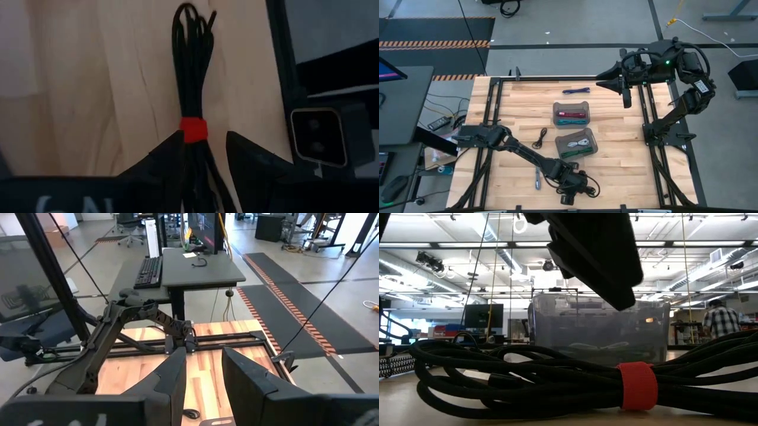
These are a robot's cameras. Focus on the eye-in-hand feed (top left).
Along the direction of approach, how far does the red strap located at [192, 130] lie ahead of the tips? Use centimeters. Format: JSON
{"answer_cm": 3.2}
